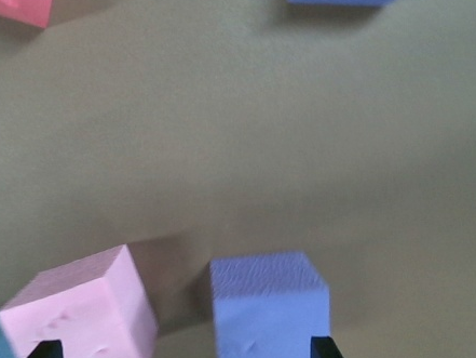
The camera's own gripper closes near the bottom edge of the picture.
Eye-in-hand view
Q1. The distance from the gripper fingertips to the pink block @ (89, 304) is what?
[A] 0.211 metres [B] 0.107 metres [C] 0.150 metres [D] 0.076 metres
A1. [D]

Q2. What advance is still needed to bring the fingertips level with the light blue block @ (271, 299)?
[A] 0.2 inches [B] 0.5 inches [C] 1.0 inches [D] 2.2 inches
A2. [D]

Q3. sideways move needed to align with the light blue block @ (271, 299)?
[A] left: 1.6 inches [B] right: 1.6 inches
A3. [B]

